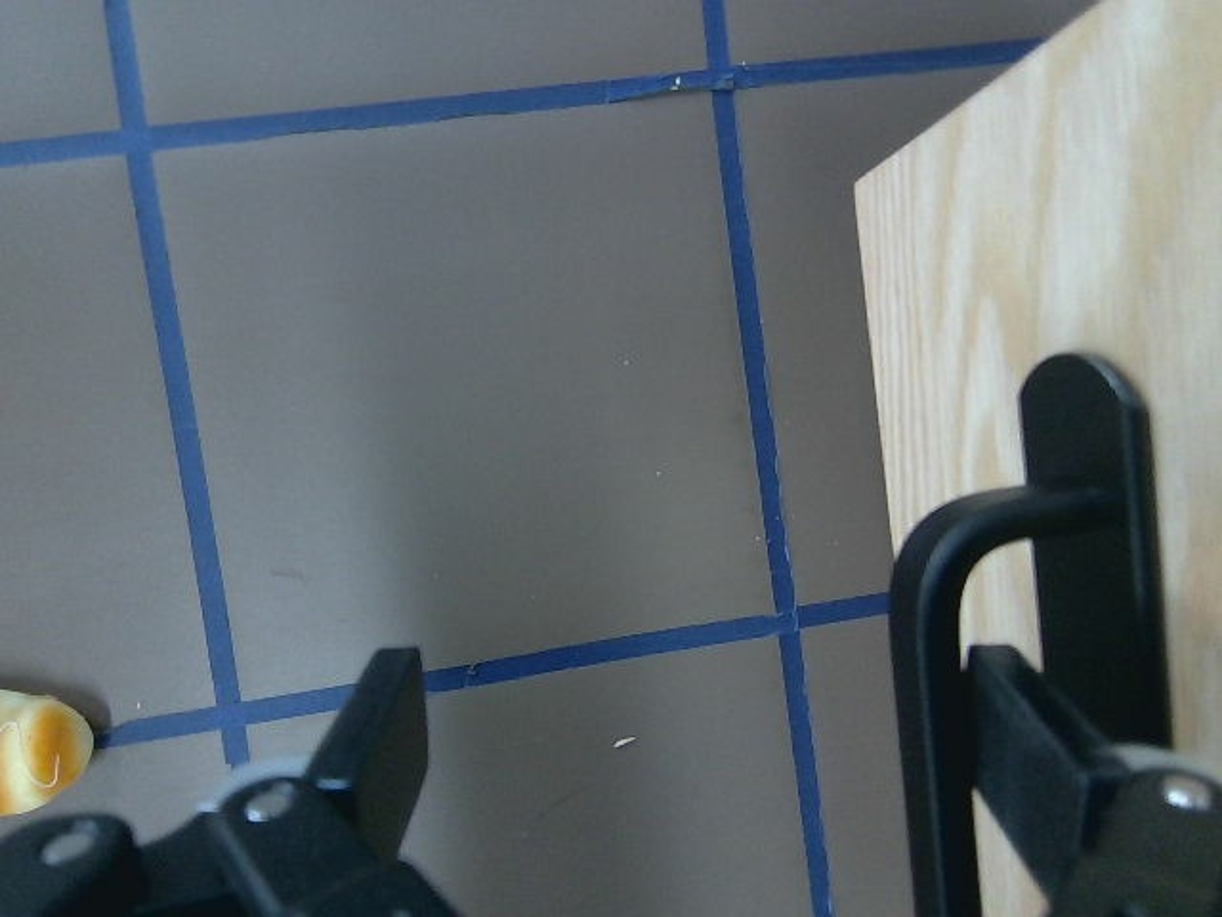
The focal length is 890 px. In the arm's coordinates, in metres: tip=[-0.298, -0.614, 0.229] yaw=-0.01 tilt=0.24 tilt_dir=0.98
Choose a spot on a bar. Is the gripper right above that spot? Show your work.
Bar: at (936, 726)
Going straight down, the gripper lands at: (597, 543)
Offset right in the image ≈ 0.034 m
Offset up in the image ≈ -0.004 m
Image right, in the arm's axes = (cos(yaw), sin(yaw)) = (cos(-0.01), sin(-0.01)) = (1.000, -0.010)
Image up, in the arm's axes = (-sin(yaw), cos(yaw)) = (0.010, 1.000)
Move = offset right × image right + offset up × image up = 0.034 × (1.000, -0.010) + (-0.004) × (0.010, 1.000) = (0.034, -0.004) m
New position = tip + move = (-0.298, -0.614) + (0.034, -0.004) = (-0.264, -0.618) m
Length of the move = √(0.034² + (-0.004)²) = 0.034 m
Lined up (within 0.02 m)? 0.034 ≥ 0.02, so no
